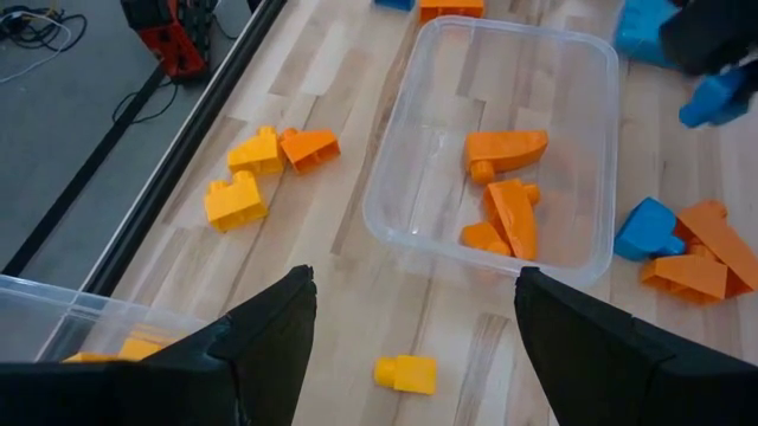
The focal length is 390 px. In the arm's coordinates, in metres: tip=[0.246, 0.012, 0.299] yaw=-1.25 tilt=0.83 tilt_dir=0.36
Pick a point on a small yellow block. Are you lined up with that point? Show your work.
Small yellow block: at (406, 373)
Where the gripper would land if lowered straight down: (407, 373)
Gap right in the picture: about -0.001 m
Gap up in the picture: about 0.000 m
Picture right, in the arm's axes = (cos(yaw), sin(yaw)) = (cos(-1.25), sin(-1.25)) = (0.315, -0.949)
Picture up, in the arm's axes = (-sin(yaw), cos(yaw)) = (0.949, 0.315)
Move = gap right * picture right + gap up * picture up = -0.001 * (0.315, -0.949) + 0.000 * (0.949, 0.315) = (0.000, 0.001) m
Target = tip + move = (0.246, 0.012) + (0.000, 0.001) = (0.246, 0.013) m
Length of the move = sqrt(0.000^2 + 0.001^2) = 0.001 m
Lined up (within 0.02 m)? 0.001 < 0.02, so yes
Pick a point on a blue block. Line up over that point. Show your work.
Blue block: at (646, 238)
Where the gripper would land if lowered straight down: (407, 373)
Gap right in the picture: about 0.252 m
Gap up in the picture: about 0.127 m
Picture right, in the arm's axes = (cos(yaw), sin(yaw)) = (cos(-1.25), sin(-1.25)) = (0.315, -0.949)
Picture up, in the arm's axes = (-sin(yaw), cos(yaw)) = (0.949, 0.315)
Move = gap right * picture right + gap up * picture up = 0.252 * (0.315, -0.949) + 0.127 * (0.949, 0.315) = (0.200, -0.199) m
Target = tip + move = (0.246, 0.012) + (0.200, -0.199) = (0.446, -0.187) m
Length of the move = sqrt(0.200^2 + (-0.199)^2) = 0.282 m
Lined up to begin with (within 0.02 m)? 0.282 >= 0.02, so no
